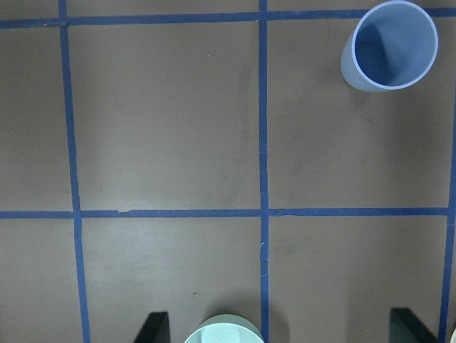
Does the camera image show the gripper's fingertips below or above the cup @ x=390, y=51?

below

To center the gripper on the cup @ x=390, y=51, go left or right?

right

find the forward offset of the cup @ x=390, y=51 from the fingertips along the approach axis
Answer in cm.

28.0 cm

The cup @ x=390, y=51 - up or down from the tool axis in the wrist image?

up

